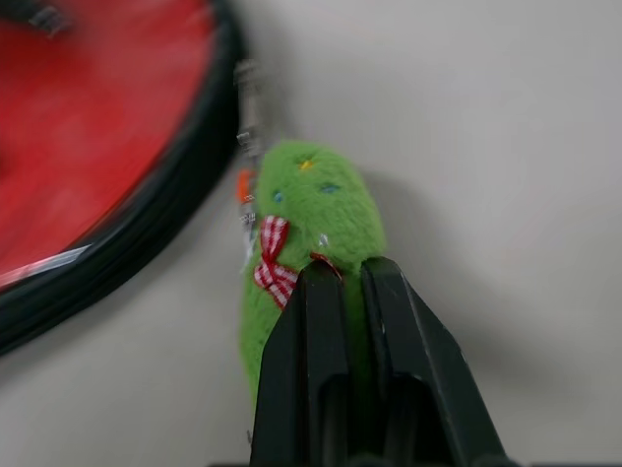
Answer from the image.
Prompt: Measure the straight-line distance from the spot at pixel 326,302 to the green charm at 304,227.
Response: 2.6 cm.

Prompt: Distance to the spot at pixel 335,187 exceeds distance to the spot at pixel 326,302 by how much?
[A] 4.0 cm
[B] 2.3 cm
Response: [B] 2.3 cm

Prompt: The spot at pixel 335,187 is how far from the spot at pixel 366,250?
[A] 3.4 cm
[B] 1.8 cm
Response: [B] 1.8 cm

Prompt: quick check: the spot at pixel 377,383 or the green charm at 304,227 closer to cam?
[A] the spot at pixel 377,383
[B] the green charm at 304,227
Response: [A] the spot at pixel 377,383

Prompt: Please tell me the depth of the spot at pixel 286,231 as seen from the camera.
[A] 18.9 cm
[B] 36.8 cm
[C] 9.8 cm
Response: [C] 9.8 cm

